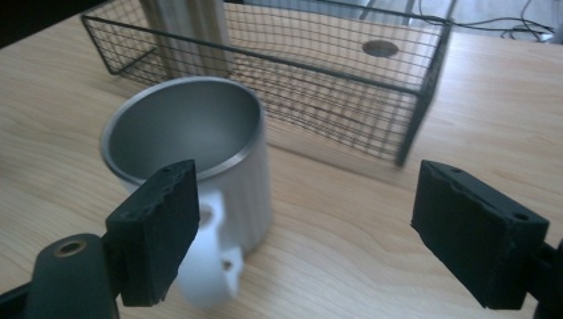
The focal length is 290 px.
(1) Which is nearer to the camera, would you say: the spot at pixel (x=205, y=99) or the spot at pixel (x=112, y=170)?
Solution: Should be the spot at pixel (x=112, y=170).
(2) Which is nearer to the camera, would you say: the spot at pixel (x=69, y=154) or the spot at pixel (x=120, y=41)?
Solution: Should be the spot at pixel (x=69, y=154).
(3) Which is nearer to the camera, would you say: the spot at pixel (x=502, y=164) or the spot at pixel (x=19, y=124)?
Solution: Should be the spot at pixel (x=502, y=164).
